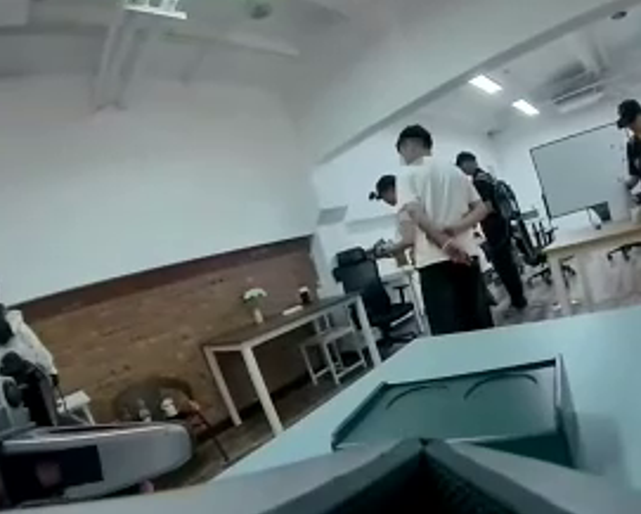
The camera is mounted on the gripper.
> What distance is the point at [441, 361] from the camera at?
0.68 meters.
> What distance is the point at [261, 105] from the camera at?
3.68 meters.
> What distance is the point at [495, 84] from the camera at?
4.15 meters.
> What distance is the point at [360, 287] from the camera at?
3.42 meters.
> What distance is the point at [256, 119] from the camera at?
3.63 meters.
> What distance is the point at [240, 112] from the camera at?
3.54 meters.
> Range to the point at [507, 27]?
2.01 meters.
